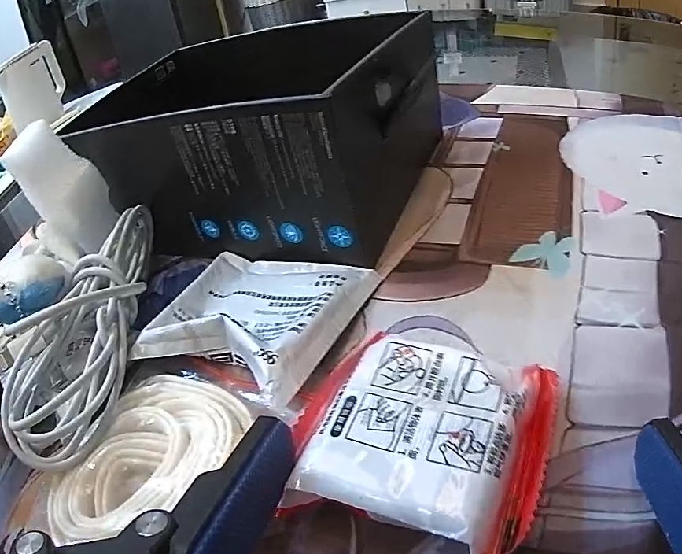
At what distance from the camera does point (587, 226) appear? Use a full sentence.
The distance between the camera and point (587, 226) comes out to 7 inches.
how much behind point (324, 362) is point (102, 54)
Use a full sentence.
Taking point (324, 362) as the reference, point (102, 54) is farther away by 86 inches.
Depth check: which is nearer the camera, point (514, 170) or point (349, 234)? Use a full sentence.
Of point (514, 170) and point (349, 234), the shallower in depth is point (349, 234).
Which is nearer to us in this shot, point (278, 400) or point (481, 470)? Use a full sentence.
Looking at point (278, 400) and point (481, 470), what sits nearer the lens is point (481, 470).
